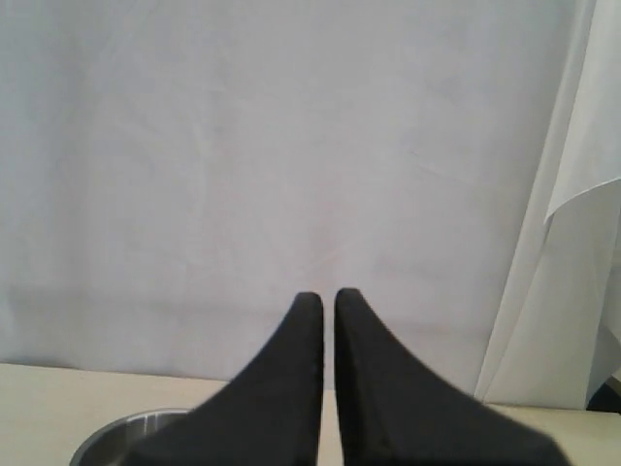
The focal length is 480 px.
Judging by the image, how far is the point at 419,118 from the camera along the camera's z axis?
2.259 feet

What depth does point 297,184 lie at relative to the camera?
0.698m

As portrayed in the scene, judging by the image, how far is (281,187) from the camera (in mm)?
698

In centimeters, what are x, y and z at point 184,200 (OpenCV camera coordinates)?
(-18.1, -2.0, 69.6)

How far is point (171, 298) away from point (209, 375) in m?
0.136

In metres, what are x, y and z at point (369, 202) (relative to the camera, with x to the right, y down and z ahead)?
(0.088, -0.017, 0.705)

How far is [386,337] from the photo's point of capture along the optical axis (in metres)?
0.091

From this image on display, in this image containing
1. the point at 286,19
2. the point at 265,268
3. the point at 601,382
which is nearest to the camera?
the point at 286,19

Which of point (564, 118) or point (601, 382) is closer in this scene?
point (564, 118)

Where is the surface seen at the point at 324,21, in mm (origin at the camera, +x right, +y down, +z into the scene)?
(21, -265, 663)

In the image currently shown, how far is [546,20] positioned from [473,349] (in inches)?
19.39

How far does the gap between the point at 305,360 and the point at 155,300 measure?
68.7cm

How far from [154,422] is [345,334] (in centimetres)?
54.0

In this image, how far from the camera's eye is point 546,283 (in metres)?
0.701

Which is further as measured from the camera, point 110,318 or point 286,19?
point 110,318

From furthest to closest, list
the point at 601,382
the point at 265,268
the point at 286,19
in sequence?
the point at 601,382, the point at 265,268, the point at 286,19

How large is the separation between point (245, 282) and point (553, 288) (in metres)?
0.453

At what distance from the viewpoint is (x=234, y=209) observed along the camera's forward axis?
2.298ft

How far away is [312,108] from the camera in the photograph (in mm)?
681

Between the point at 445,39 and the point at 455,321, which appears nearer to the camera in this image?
the point at 445,39

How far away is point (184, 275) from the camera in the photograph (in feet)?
2.345

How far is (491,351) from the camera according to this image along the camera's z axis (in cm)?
73.9

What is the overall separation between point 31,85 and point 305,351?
722 millimetres
